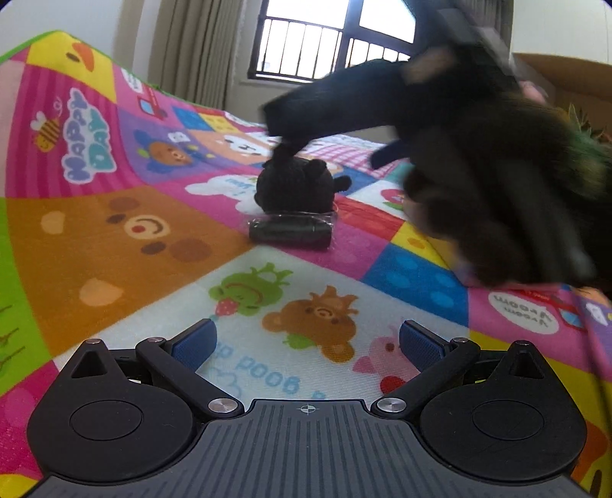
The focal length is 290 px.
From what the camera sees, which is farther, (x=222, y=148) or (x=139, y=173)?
(x=222, y=148)

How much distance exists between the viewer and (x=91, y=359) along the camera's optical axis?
72 mm

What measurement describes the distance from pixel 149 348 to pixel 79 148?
1.087 feet

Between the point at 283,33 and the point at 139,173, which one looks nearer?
the point at 139,173

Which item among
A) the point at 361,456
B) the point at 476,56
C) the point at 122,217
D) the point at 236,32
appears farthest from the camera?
the point at 236,32

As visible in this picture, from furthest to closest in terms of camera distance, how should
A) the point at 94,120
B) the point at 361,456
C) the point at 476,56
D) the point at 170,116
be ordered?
the point at 170,116
the point at 94,120
the point at 476,56
the point at 361,456

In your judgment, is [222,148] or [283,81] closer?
[222,148]

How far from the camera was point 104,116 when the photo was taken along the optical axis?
1.033ft

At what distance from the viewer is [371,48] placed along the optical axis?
185.2 centimetres

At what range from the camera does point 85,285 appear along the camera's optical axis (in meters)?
0.157

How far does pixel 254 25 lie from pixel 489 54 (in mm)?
2267

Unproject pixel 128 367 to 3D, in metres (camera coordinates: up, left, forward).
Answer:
(-0.041, 0.061, 0.079)

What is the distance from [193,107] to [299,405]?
77.8 centimetres

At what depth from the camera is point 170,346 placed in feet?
0.304

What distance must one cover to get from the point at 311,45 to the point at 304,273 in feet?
7.407

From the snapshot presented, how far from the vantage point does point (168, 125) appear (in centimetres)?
50.2

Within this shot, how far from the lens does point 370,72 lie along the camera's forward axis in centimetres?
11.5

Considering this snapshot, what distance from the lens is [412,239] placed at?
0.326m

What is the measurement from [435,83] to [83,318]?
22.6 cm

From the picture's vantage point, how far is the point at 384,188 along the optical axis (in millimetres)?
504

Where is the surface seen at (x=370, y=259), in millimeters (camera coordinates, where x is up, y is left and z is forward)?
(-8, -61, 264)

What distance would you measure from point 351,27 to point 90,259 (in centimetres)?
243.0

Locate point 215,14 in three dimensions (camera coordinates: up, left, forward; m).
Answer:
(1.657, 0.633, 1.422)
